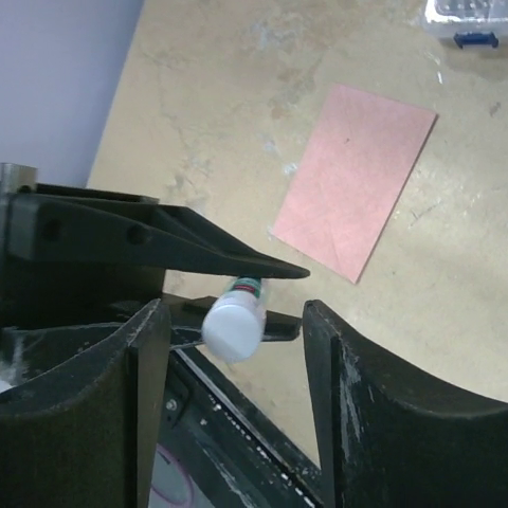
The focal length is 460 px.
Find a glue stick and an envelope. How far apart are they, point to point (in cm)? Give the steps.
Glue stick: at (237, 314), depth ≈ 15.5 cm
Envelope: at (372, 131), depth ≈ 42.0 cm
Gap across the image ≈ 18.2 cm
Depth gap = 42.0 - 15.5 = 26.5 cm
Straight-line distance = √(gap across the image² + depth gap²) = √(18.2² + 26.5²) = 32.1 cm
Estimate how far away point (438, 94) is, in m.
0.39
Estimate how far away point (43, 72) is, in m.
0.62
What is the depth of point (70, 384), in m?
0.09
